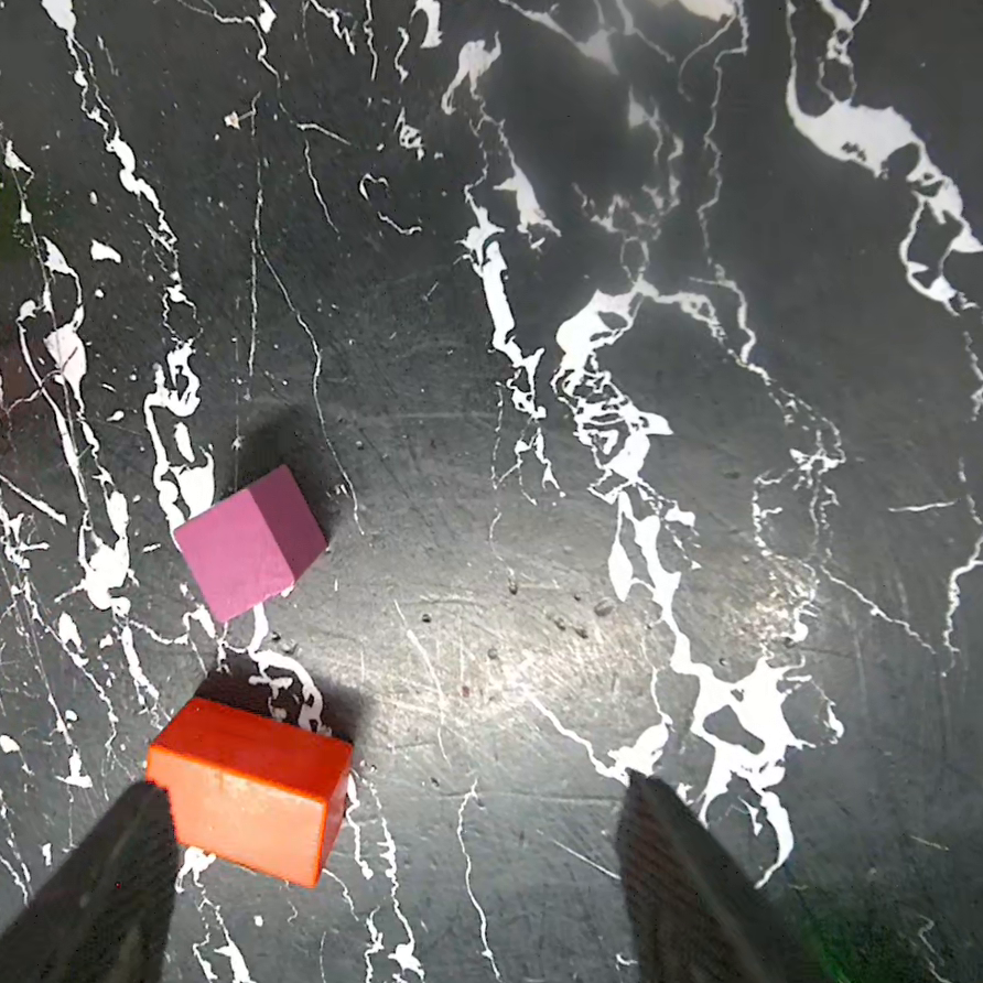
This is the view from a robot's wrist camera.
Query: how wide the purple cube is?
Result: 39 millimetres
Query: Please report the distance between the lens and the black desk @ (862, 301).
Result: 198 millimetres
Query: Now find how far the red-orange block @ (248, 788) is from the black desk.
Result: 217 millimetres
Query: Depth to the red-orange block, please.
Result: 223 millimetres
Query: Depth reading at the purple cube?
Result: 213 millimetres
